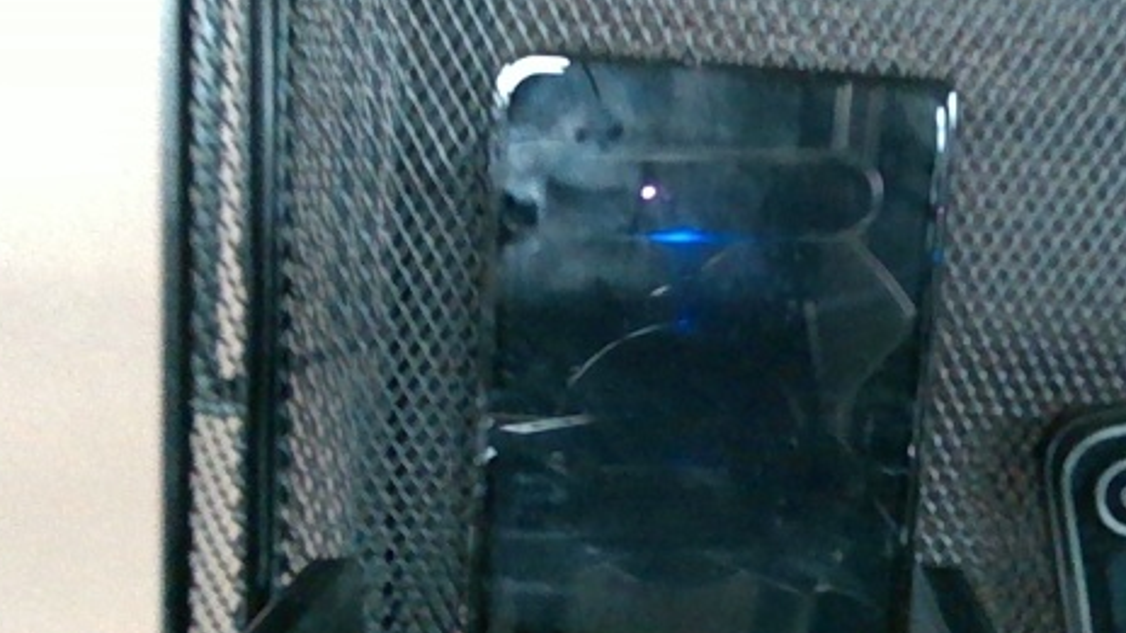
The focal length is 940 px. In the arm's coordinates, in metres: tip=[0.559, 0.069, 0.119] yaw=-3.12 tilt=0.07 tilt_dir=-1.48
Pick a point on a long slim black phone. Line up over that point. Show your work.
Long slim black phone: pixel (702, 462)
Spot straight below the gripper: (645, 587)
Gap right in the image ≈ 0.011 m
Gap up in the image ≈ 0.027 m
Image right, in the arm's axes = (cos(yaw), sin(yaw)) = (cos(-3.12), sin(-3.12)) = (-1.000, -0.022)
Image up, in the arm's axes = (-sin(yaw), cos(yaw)) = (0.022, -1.000)
Move = gap right * image right + gap up * image up = 0.011 * (-1.000, -0.022) + 0.027 * (0.022, -1.000) = (-0.010, -0.027) m
New position = tip + move = (0.559, 0.069) + (-0.010, -0.027) = (0.549, 0.042) m
Distance to move = sqrt((-0.010)^2 + (-0.027)^2) = 0.029 m
Lined up already (within 0.02 m)? 0.029 >= 0.02, so no
